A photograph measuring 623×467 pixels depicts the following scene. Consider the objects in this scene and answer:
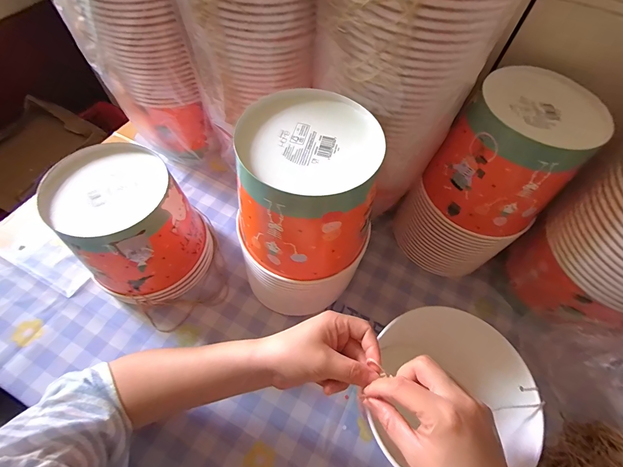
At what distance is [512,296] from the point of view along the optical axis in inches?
18.02

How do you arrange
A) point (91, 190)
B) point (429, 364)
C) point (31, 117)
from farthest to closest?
1. point (31, 117)
2. point (91, 190)
3. point (429, 364)

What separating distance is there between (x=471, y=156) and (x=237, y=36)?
0.279 m

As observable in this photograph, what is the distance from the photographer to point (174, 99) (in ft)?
1.494

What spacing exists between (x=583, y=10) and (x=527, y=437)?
46.4 cm

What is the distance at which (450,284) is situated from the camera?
1.631 ft

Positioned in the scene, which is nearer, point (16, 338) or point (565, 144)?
point (565, 144)

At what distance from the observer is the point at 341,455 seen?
1.212 ft

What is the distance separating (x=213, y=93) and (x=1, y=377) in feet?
1.440

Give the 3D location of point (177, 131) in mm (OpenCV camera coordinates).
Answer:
(-227, -173, 525)

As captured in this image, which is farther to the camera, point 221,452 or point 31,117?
point 31,117

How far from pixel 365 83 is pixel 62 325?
48.5cm

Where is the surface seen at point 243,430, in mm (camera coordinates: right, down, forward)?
(-80, 233, 367)

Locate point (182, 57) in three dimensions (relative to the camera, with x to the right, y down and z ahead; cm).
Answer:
(-17.0, -23.1, 40.8)

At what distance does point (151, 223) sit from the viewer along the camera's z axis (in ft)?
1.099

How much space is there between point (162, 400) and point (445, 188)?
1.281 ft

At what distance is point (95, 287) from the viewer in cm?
44.6

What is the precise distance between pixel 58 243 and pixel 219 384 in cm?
37.4

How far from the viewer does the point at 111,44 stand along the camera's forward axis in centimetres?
38.5

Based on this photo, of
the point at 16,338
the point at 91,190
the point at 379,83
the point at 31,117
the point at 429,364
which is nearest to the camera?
the point at 429,364

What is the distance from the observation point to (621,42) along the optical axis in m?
0.345

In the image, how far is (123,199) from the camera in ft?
1.136
